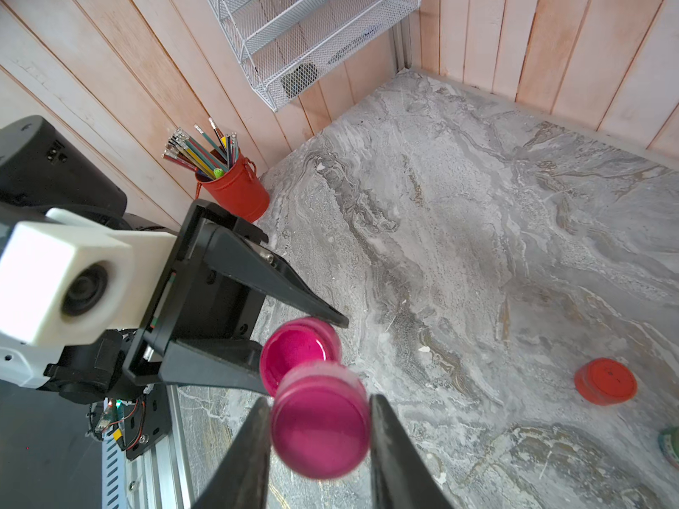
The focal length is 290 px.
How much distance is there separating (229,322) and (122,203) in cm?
9.9

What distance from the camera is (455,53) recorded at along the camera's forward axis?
58.0 cm

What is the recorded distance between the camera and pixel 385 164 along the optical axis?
21.11 inches

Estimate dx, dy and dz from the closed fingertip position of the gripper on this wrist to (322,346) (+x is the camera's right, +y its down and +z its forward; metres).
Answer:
(-0.003, -0.011, 0.033)

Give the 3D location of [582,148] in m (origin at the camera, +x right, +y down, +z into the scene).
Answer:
(0.347, -0.142, 0.429)

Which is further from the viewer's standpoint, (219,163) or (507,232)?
(219,163)

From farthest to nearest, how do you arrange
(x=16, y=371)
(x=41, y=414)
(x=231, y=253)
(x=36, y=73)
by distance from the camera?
(x=41, y=414) > (x=36, y=73) > (x=16, y=371) > (x=231, y=253)

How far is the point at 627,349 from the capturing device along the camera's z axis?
30.0cm

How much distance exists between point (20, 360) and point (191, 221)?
31.4cm

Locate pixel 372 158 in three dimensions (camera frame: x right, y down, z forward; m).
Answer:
(0.062, -0.175, 0.556)

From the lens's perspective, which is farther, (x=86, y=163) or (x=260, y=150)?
(x=260, y=150)

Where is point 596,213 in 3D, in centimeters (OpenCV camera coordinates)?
(32.0, -4.8, 37.6)

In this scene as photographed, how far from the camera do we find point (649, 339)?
30.0 cm

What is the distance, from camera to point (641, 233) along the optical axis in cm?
34.9

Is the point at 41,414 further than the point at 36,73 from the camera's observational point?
Yes

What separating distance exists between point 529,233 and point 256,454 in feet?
1.388

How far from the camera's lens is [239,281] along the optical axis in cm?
14.9

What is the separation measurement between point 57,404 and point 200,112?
1.887ft

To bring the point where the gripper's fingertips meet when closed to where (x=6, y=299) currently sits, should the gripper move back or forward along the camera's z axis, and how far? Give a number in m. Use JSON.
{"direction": "back", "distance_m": 0.023}

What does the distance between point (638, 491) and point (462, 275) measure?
8.77 inches

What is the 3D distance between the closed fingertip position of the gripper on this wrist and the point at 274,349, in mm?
46

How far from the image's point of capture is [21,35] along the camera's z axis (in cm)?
38.4

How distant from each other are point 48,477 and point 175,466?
9.57 inches

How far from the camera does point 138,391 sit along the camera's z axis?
1.358 feet

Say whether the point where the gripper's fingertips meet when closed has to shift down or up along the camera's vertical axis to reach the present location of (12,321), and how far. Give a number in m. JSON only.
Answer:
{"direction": "up", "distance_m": 0.032}

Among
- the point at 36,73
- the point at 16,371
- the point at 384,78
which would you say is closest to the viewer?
the point at 16,371

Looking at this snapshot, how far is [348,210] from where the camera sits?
1.668 feet
